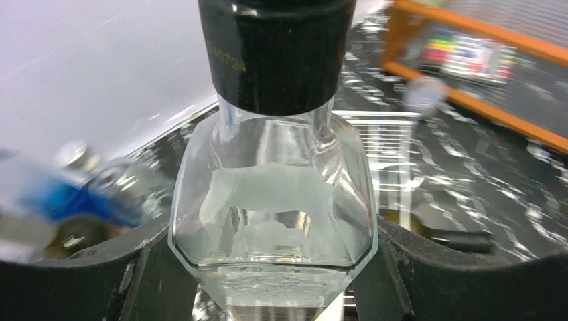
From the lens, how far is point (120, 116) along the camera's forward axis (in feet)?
1.861

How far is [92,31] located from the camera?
0.439 metres

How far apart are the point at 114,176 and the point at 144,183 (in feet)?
0.141

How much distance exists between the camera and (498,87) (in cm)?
50.8

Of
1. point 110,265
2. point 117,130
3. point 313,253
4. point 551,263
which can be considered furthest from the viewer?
point 117,130

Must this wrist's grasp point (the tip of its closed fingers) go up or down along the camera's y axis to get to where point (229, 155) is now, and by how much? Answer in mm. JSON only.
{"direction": "up", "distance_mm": 20}

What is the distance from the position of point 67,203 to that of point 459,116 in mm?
622

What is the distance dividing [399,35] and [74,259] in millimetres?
600

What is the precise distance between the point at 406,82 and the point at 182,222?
576mm

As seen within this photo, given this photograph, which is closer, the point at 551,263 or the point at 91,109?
the point at 551,263

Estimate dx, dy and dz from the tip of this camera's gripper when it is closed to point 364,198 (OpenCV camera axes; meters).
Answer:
(0.032, -0.006, -0.050)

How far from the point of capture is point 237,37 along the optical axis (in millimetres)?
62

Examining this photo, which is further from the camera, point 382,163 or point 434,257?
point 382,163

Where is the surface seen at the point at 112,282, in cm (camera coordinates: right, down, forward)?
(-3.6, 2.6, 6.3)

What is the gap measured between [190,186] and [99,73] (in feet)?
1.653

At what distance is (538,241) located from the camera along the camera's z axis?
407 millimetres

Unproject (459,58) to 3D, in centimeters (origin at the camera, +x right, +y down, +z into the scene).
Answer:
(33.4, -19.4, 52.8)

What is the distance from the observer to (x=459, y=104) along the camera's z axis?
0.522 metres

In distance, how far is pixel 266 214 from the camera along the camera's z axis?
0.294ft

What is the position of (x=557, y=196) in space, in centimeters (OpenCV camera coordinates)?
(41.7, 5.0, 42.7)

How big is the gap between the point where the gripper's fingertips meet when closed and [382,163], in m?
0.384

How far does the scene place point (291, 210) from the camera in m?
0.090

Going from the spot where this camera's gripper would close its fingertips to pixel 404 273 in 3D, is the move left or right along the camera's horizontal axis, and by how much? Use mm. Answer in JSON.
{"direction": "right", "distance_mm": 35}

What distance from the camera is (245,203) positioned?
91mm

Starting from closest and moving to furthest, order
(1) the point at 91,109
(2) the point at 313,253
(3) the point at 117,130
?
(2) the point at 313,253 → (1) the point at 91,109 → (3) the point at 117,130

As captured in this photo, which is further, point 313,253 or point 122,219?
point 122,219

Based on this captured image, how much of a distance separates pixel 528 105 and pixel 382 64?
0.844ft
